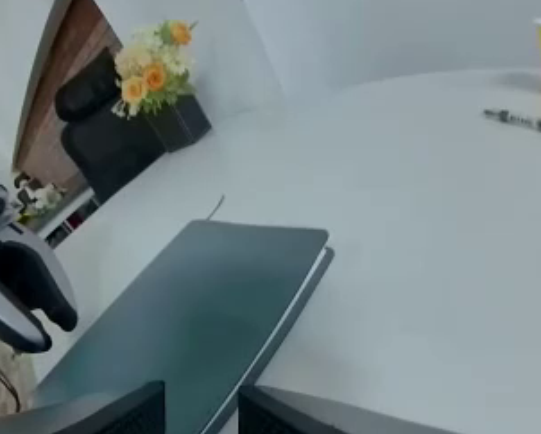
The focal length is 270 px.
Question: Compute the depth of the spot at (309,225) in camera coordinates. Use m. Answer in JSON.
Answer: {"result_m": 0.206}

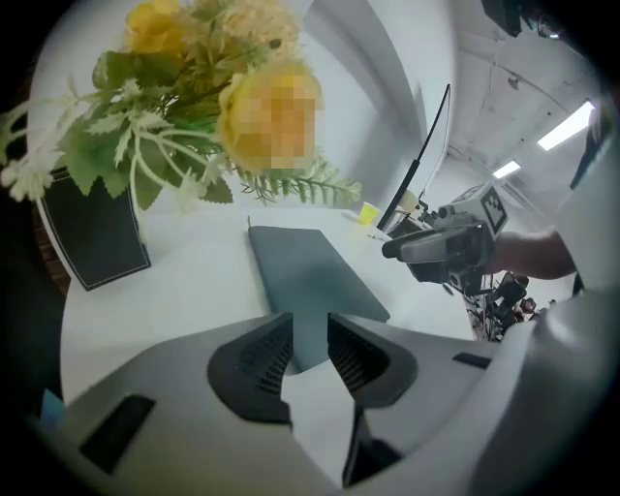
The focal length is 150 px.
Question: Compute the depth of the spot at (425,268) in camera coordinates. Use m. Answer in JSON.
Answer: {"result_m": 0.187}

